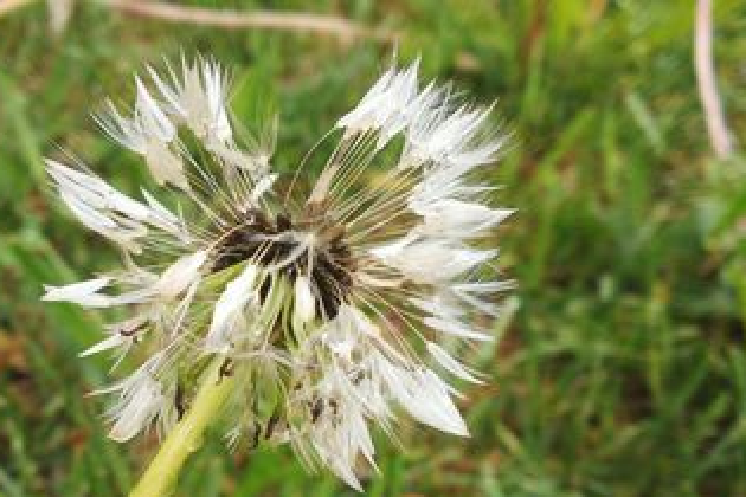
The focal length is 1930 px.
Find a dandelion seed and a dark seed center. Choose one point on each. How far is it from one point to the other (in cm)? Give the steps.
Dandelion seed: at (297, 263), depth ~ 16.8 cm
Dark seed center: at (283, 249), depth ~ 16.9 cm
Offset across the image ~ 0.2 cm
Depth offset = 16.9 - 16.8 = 0.1 cm
Distance = sqrt(offset across the image**2 + depth offset**2) = sqrt(0.2**2 + 0.1**2) = 0.2 cm
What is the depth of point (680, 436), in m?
0.245
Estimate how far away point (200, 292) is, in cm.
16.8
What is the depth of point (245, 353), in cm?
16.3
